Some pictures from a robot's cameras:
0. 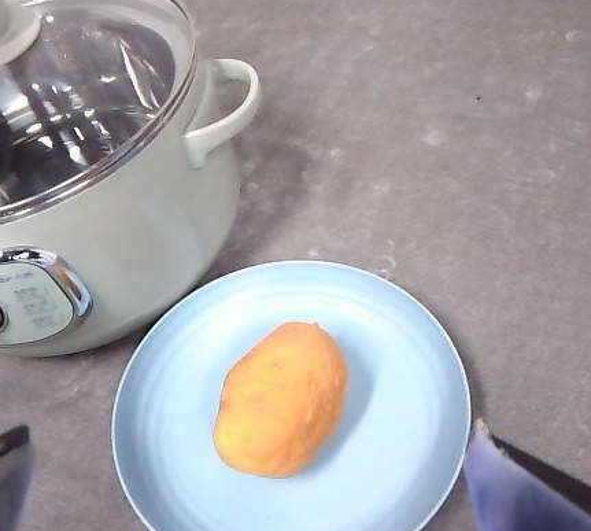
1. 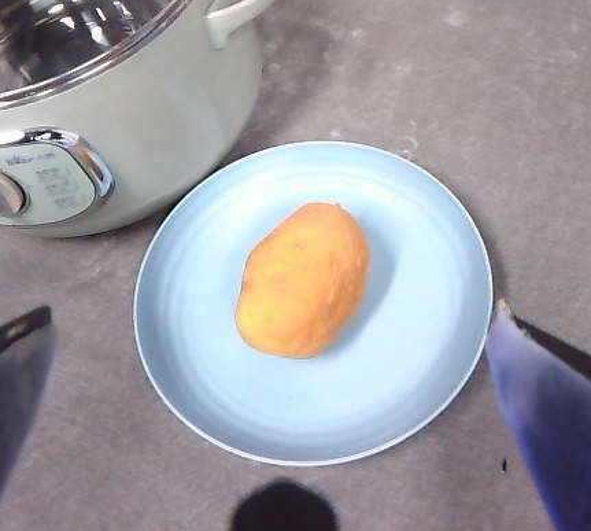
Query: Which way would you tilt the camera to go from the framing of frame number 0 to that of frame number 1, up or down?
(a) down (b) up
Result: a
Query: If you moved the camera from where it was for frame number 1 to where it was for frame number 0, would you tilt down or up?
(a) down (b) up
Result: b
